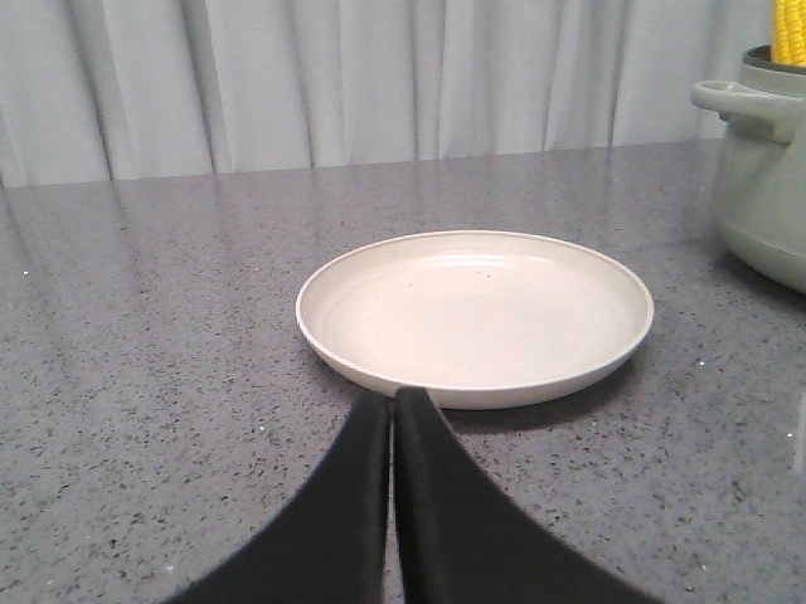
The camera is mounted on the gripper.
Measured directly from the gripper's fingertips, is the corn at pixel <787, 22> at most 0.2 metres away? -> no
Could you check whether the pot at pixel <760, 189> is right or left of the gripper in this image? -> right
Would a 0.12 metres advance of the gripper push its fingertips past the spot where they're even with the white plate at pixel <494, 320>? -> no
